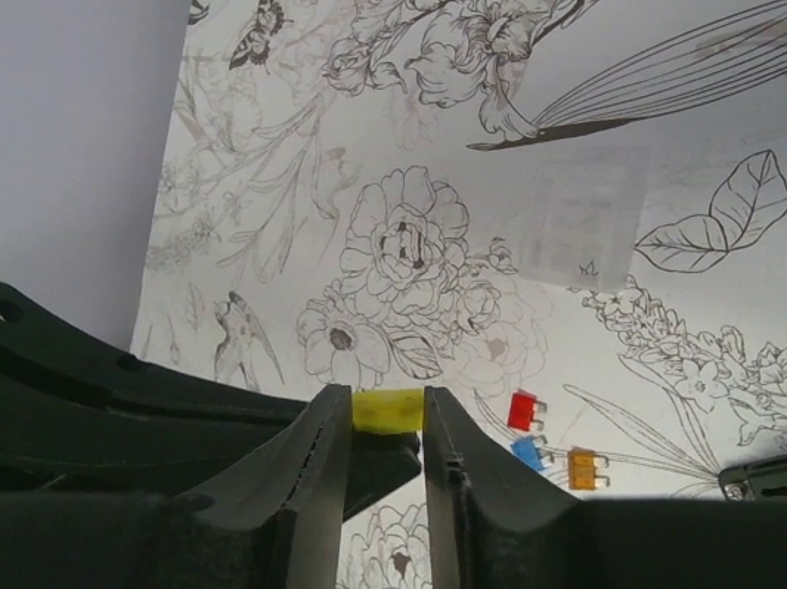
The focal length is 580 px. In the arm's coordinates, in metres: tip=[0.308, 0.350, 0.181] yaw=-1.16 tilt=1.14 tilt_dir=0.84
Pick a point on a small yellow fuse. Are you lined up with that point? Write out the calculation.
Small yellow fuse: at (386, 409)
Spot straight below the gripper: (627, 392)
Error right in the image: about 0.001 m
Error up in the image: about -0.003 m
Image right, in the arm's axes = (cos(yaw), sin(yaw)) = (cos(-1.16), sin(-1.16)) = (0.399, -0.917)
Image up, in the arm's axes = (-sin(yaw), cos(yaw)) = (0.917, 0.399)
Move = error right * image right + error up * image up = 0.001 * (0.399, -0.917) + (-0.003) * (0.917, 0.399) = (-0.002, -0.002) m
New position = tip + move = (0.308, 0.350) + (-0.002, -0.002) = (0.306, 0.348) m
Length of the move = sqrt((-0.002)^2 + (-0.002)^2) = 0.003 m
Lined up (within 0.02 m)? 0.003 < 0.02, so yes
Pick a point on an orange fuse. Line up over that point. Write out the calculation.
Orange fuse: at (583, 470)
Spot straight below the gripper: (627, 392)
Error right in the image: about -0.022 m
Error up in the image: about -0.038 m
Image right, in the arm's axes = (cos(yaw), sin(yaw)) = (cos(-1.16), sin(-1.16)) = (0.399, -0.917)
Image up, in the arm's axes = (-sin(yaw), cos(yaw)) = (0.917, 0.399)
Move = error right * image right + error up * image up = -0.022 * (0.399, -0.917) + (-0.038) * (0.917, 0.399) = (-0.044, 0.005) m
New position = tip + move = (0.308, 0.350) + (-0.044, 0.005) = (0.264, 0.355) m
Length of the move = sqrt((-0.044)^2 + 0.005^2) = 0.044 m
Lined up to begin with (within 0.02 m)? 0.044 >= 0.02, so no
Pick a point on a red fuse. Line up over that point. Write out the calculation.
Red fuse: at (521, 406)
Spot straight below the gripper: (627, 392)
Error right in the image: about -0.056 m
Error up in the image: about -0.007 m
Image right, in the arm's axes = (cos(yaw), sin(yaw)) = (cos(-1.16), sin(-1.16)) = (0.399, -0.917)
Image up, in the arm's axes = (-sin(yaw), cos(yaw)) = (0.917, 0.399)
Move = error right * image right + error up * image up = -0.056 * (0.399, -0.917) + (-0.007) * (0.917, 0.399) = (-0.029, 0.049) m
New position = tip + move = (0.308, 0.350) + (-0.029, 0.049) = (0.279, 0.399) m
Length of the move = sqrt((-0.029)^2 + 0.049^2) = 0.057 m
Lined up to begin with (within 0.02 m)? 0.057 >= 0.02, so no
